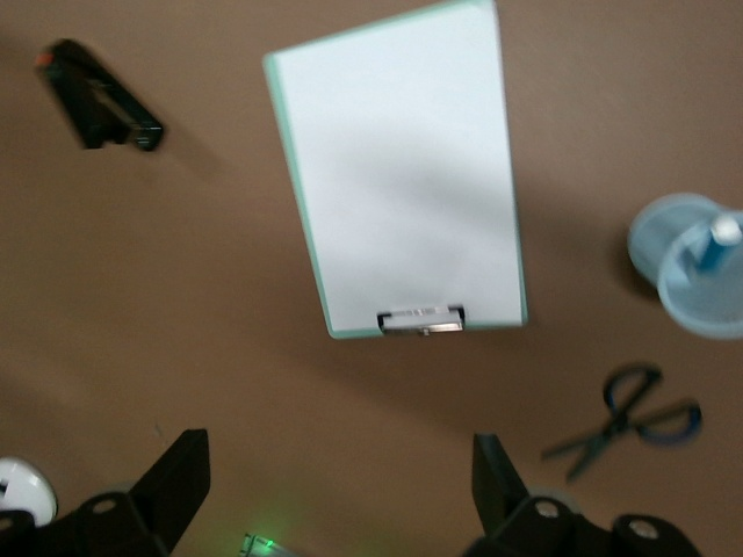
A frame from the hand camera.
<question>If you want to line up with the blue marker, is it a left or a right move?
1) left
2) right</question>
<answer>2</answer>
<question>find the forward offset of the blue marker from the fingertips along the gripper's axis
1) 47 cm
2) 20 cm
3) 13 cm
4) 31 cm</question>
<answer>3</answer>
